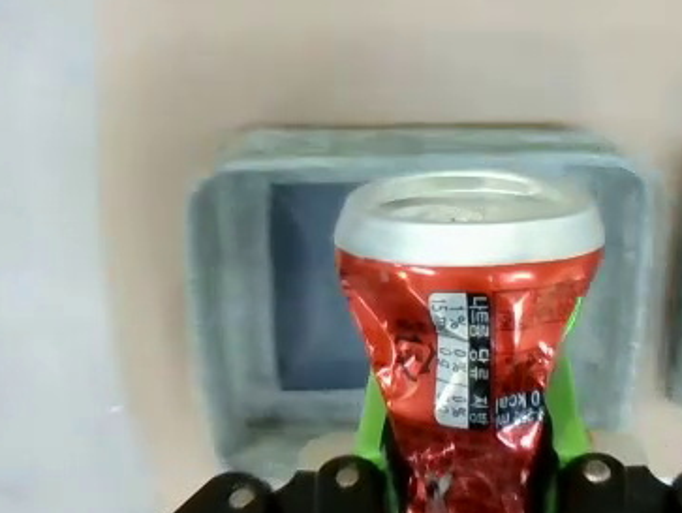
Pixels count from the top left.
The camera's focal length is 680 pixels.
Operator: The crushed red can at pixel (466, 322) vs the surface at (419, 17): is the first one farther from the camera?
A) Yes B) No
Robot: B)
Operator: What is the depth value of the surface at (124, 333)?
A) 0.233m B) 0.512m
Robot: B)
Operator: Distance of the surface at (395, 277) relative to the crushed red can at pixel (466, 322)?
Robot: 0.014m
Operator: For this image, determine the depth of the surface at (36, 500).
A) 1.670m B) 0.975m C) 2.860m
Robot: A)
Operator: So how far away from us is the surface at (403, 406) in this picture?
A) 0.074m B) 0.184m C) 0.290m D) 0.116m
Robot: D)
Operator: Given 0.22m, is the surface at (108, 211) nearer the camera than that?
A) Yes B) No
Robot: B)
Operator: Work out whether the surface at (170, 38) or the surface at (395, 277) is the more distant one.
A) the surface at (395, 277) B) the surface at (170, 38)
Robot: B)
Operator: Could you work out the distance between the surface at (419, 17) and the surface at (170, 38)?
A) 0.278m B) 0.452m C) 0.171m D) 0.737m
Robot: C)
